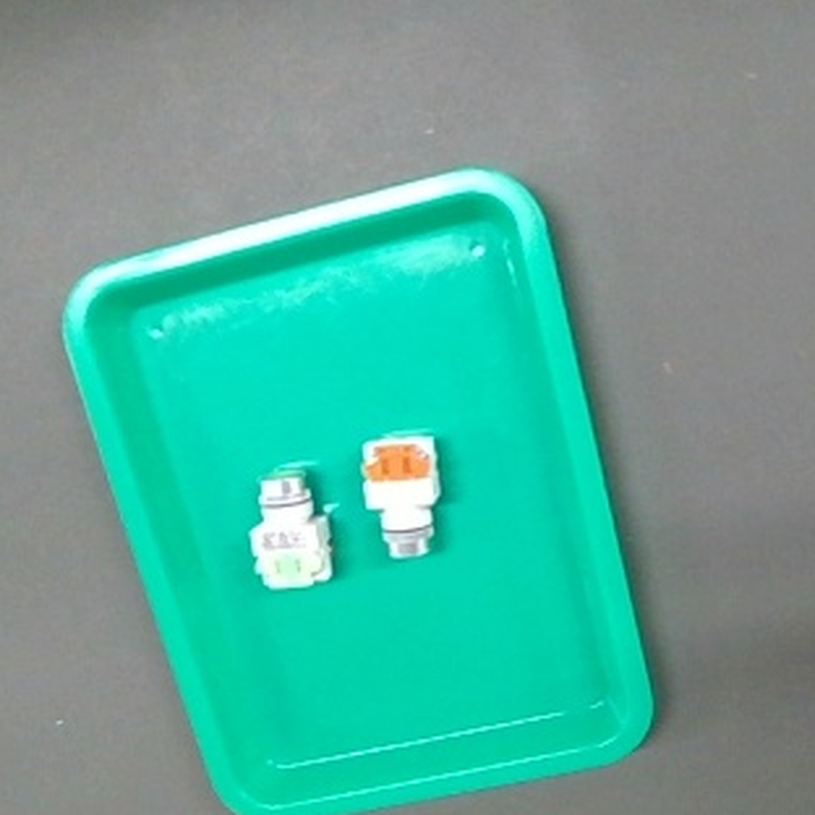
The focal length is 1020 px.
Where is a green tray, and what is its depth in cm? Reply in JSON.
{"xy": [239, 356], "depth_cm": 56.0}
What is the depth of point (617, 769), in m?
0.604
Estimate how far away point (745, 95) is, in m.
0.512
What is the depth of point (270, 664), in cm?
60.3
